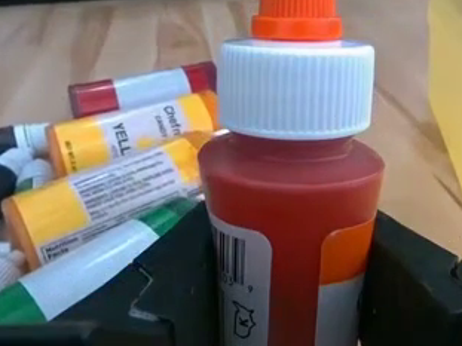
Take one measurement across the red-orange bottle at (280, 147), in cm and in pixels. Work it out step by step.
True size ≈ 2.9 cm
Edge pixels: (204, 147), (367, 147)
Apparent size = 367 - 204 = 163 px
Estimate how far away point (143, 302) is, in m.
0.063
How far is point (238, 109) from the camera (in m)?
0.079
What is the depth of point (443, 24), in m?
0.237
